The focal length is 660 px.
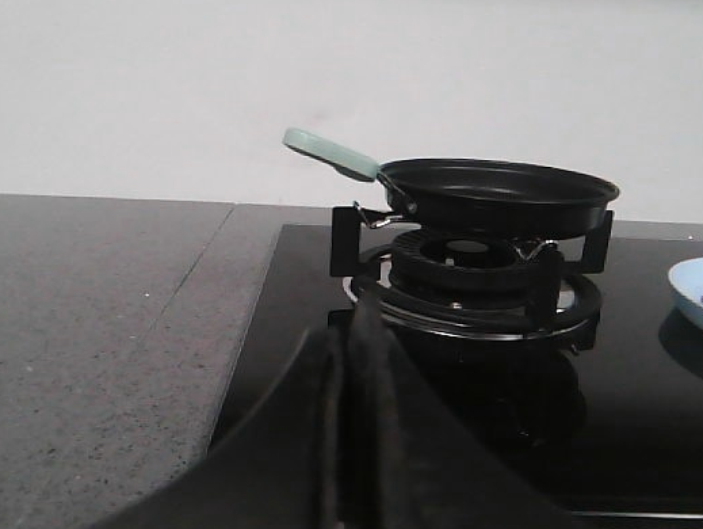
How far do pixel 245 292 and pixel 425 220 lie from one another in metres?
0.15

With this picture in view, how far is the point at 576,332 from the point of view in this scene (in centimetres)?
42.9

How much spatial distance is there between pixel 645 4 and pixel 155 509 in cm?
75.6

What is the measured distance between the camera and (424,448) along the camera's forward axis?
3.09 inches

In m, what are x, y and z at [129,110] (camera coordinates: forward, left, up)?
(0.713, 0.240, 0.166)

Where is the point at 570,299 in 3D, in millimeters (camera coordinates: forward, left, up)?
(465, -153, -24)

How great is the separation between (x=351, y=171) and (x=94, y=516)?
21.7cm

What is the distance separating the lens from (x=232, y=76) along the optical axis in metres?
0.70

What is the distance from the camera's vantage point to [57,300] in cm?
45.8

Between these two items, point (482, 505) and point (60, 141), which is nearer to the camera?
point (482, 505)

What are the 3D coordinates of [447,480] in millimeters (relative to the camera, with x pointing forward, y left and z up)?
(71, -10, -22)

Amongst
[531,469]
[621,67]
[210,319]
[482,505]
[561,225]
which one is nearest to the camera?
[482,505]

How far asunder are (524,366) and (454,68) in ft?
1.37

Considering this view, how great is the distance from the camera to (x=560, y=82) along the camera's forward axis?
70.8 cm

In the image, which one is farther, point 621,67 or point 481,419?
point 621,67

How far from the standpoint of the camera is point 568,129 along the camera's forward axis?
725 millimetres

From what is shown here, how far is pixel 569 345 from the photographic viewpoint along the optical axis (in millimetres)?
411

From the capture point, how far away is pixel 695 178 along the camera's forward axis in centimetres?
74.7

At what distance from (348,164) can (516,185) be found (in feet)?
0.65

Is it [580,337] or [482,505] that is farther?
[580,337]

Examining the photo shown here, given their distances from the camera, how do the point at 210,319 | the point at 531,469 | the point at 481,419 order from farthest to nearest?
the point at 210,319, the point at 481,419, the point at 531,469

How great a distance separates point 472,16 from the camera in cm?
68.3

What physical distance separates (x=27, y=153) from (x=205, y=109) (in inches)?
7.92
